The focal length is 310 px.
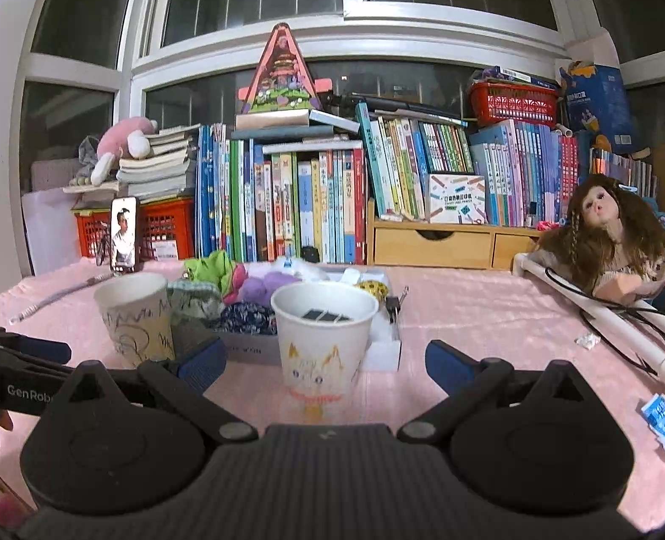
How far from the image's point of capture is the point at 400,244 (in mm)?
588

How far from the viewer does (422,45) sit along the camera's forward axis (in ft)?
2.07

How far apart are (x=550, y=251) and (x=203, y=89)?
101.2 centimetres

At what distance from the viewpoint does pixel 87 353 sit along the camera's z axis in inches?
10.79

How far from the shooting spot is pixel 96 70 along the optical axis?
58.1 centimetres

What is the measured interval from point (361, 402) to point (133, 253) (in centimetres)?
56.2

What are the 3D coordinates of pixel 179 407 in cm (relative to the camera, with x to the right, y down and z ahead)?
(-3.5, 3.2, 6.2)

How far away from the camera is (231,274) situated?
1.270 feet

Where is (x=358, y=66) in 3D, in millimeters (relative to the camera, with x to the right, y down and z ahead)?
(73, -549, 723)

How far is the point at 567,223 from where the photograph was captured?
409 mm

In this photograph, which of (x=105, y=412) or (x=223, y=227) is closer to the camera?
(x=105, y=412)

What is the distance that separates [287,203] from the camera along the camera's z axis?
63.8 centimetres

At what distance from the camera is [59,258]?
577 millimetres

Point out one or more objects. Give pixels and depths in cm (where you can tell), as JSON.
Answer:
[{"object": "doll", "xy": [607, 235]}, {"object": "binder clip", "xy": [394, 305], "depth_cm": 34.7}, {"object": "cat cup", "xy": [322, 346], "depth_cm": 20.0}]

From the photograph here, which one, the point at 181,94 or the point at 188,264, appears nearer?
the point at 188,264

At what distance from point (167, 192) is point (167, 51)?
54.2 cm

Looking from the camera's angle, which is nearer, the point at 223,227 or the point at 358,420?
the point at 358,420

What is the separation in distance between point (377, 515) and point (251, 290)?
336 millimetres
